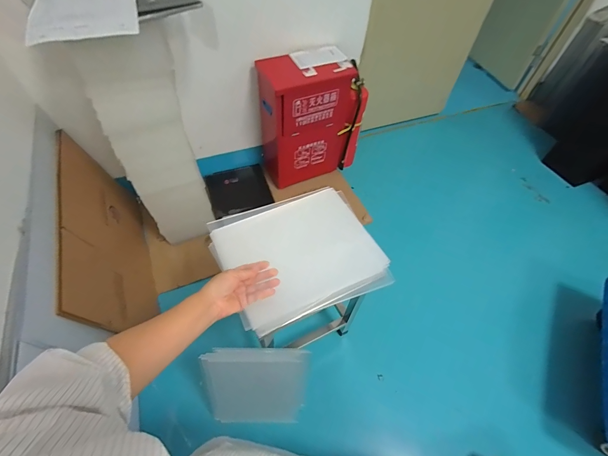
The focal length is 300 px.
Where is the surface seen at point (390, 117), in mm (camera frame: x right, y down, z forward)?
(569, -726, 1958)

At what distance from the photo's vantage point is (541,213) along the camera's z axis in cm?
161.0

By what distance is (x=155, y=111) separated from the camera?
86.0 cm

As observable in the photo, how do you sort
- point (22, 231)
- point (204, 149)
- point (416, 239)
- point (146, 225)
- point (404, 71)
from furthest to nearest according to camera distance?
point (404, 71), point (416, 239), point (204, 149), point (146, 225), point (22, 231)

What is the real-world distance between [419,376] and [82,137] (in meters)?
1.703

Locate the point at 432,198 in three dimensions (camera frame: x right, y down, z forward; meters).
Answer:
(0.689, -0.157, 1.601)

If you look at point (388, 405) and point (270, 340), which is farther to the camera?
point (388, 405)

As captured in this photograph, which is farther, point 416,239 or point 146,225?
point 416,239

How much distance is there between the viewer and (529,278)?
1.235m

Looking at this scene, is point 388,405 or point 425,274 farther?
point 425,274

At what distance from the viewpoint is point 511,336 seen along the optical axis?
3.860 feet

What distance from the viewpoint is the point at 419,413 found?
3.986 feet

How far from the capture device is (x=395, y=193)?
1.646 m

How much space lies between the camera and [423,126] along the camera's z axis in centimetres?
199.5

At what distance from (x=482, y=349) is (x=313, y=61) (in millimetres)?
1364

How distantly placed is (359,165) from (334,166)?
0.186m

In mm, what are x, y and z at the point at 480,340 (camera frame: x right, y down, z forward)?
(740, 471, 1250)

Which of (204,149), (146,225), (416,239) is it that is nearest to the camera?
(146,225)

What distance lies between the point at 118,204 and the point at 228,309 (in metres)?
0.943

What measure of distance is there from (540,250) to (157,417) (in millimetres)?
1775

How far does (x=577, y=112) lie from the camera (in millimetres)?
1942

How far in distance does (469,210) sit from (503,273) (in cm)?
38.8

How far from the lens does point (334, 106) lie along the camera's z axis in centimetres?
128.8
